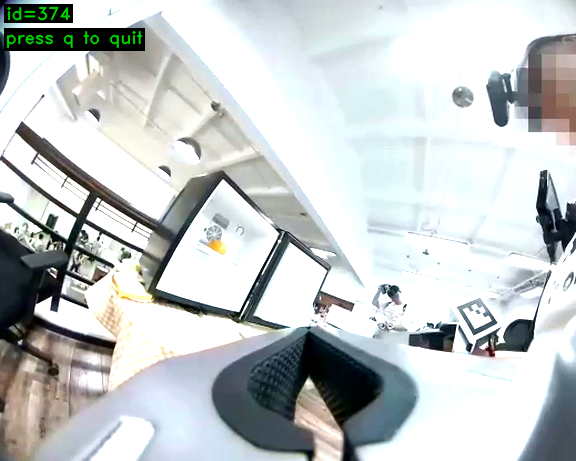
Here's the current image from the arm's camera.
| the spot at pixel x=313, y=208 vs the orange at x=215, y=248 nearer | The orange at x=215, y=248 |
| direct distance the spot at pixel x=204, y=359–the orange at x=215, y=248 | 0.67 m |
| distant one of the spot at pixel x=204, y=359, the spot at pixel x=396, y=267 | The spot at pixel x=396, y=267 |
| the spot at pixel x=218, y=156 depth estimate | 4.34 m |
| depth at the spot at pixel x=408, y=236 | 2.80 m |
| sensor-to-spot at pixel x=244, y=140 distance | 3.53 m |
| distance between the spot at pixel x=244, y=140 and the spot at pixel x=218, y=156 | 1.24 m |
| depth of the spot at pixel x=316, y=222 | 2.78 m |
